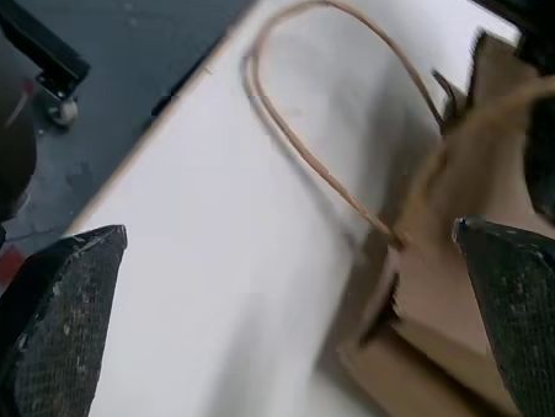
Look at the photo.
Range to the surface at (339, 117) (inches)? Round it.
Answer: Maybe 10 in.
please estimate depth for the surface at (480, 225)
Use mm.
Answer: Roughly 98 mm.
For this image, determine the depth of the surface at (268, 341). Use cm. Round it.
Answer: 18 cm from the camera.
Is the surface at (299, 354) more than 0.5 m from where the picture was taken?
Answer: no
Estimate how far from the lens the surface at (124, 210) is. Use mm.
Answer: 154 mm, roughly.
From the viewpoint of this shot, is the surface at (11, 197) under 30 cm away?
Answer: no
